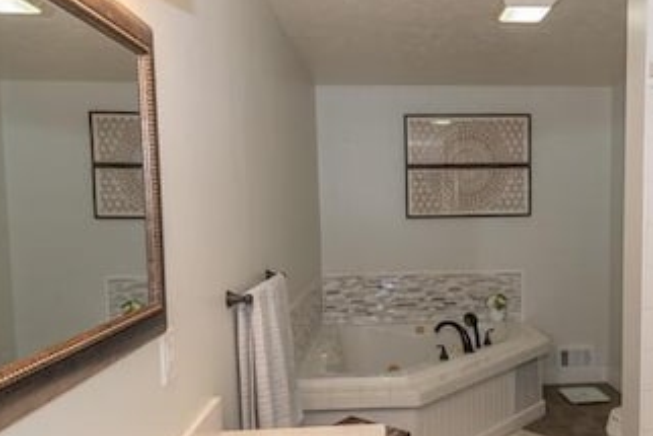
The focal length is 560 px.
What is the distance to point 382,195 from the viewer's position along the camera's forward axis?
4245 millimetres

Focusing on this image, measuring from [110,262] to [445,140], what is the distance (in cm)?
341

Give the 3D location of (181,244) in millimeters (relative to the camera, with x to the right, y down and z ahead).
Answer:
(-323, 68, 1404)

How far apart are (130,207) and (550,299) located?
3.70m

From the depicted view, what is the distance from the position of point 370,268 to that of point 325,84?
1.40 metres

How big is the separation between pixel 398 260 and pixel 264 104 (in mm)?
2083

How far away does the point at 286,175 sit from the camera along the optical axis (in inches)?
118

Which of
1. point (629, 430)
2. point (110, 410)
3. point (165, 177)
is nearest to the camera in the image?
point (110, 410)

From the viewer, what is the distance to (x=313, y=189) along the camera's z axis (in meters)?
3.96

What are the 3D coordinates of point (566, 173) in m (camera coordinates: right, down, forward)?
(1.88, -0.35, 4.09)

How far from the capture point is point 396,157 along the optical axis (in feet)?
13.9

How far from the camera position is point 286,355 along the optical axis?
213 centimetres

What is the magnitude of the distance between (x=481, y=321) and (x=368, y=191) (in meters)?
1.31

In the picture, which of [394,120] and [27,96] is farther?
[394,120]

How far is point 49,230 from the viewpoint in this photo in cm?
92

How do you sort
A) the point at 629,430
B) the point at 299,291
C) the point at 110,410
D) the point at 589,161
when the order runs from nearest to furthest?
the point at 110,410
the point at 629,430
the point at 299,291
the point at 589,161

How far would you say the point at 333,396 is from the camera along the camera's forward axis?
9.35 ft

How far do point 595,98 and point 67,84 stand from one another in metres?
4.01

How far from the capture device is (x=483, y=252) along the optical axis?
4145 millimetres

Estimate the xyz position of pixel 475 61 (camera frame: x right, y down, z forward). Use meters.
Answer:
(0.95, -0.98, 3.46)

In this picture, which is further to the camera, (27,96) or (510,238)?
(510,238)

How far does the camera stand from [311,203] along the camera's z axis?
12.7 ft

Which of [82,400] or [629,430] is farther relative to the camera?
[629,430]
